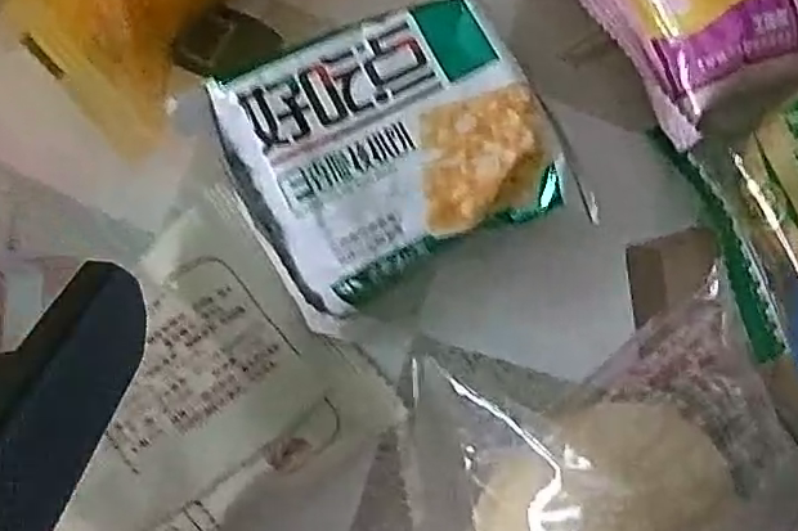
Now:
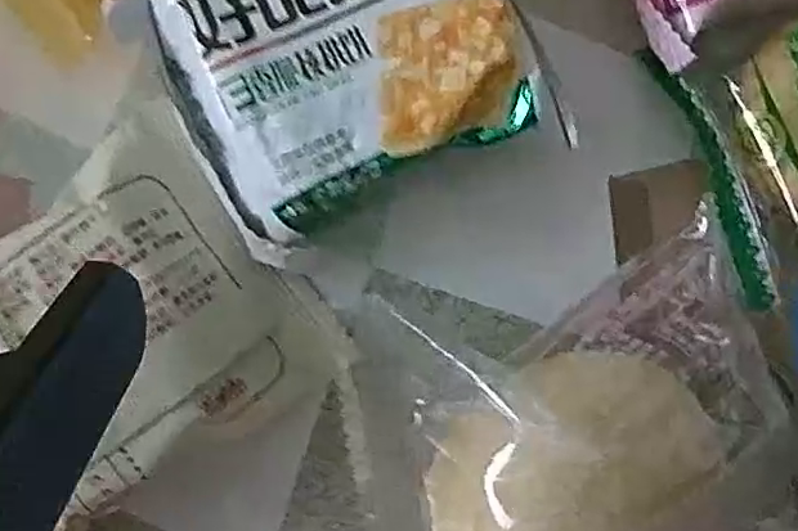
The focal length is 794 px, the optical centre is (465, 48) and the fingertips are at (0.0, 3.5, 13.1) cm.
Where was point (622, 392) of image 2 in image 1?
[645, 437]
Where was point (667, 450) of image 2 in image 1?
[687, 486]
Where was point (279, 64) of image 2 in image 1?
[333, 158]
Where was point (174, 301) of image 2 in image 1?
[242, 369]
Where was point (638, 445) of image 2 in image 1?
[661, 481]
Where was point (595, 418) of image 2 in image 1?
[622, 459]
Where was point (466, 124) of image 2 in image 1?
[500, 206]
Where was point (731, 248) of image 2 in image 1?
[740, 305]
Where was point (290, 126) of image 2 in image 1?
[345, 213]
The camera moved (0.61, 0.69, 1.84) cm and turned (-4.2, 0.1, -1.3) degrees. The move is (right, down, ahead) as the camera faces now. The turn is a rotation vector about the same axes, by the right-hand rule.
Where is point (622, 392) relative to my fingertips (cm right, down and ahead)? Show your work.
Same point in image 1: (645, 437)
Lens distortion: too large to triangulate
Depth by eye ≈ 12.0 cm
Right of the camera ≈ 2.6 cm
Down from the camera ≈ 5.7 cm
Offset = (right, down, depth) - fingertips = (2.6, 5.7, 12.0) - (0.0, 3.5, 13.1) = (2.6, 2.2, -1.1) cm
If I closed now, would that point be between the fingertips? no
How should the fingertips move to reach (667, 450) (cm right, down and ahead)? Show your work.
Same point in image 1: (687, 486)
Lens distortion: too large to triangulate
Depth by eye ≈ 11.4 cm
Right of the camera ≈ 3.3 cm
Down from the camera ≈ 6.5 cm
Offset = (right, down, depth) - fingertips = (3.3, 6.5, 11.4) - (0.0, 3.5, 13.1) = (3.3, 3.0, -1.7) cm
If I closed now, would that point be between the fingertips? no
